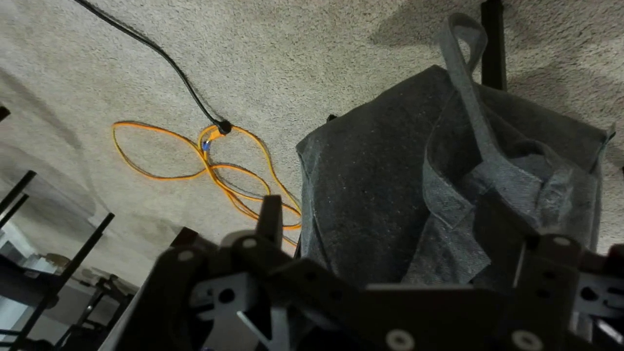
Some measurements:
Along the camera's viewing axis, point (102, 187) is 162.9cm out.
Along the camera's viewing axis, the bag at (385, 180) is 31.7cm out.
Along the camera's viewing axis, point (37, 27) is 91.7cm out.
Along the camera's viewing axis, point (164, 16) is 76.2cm out.
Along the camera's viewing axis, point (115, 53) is 90.3cm out.
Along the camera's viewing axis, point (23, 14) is 89.3cm out.
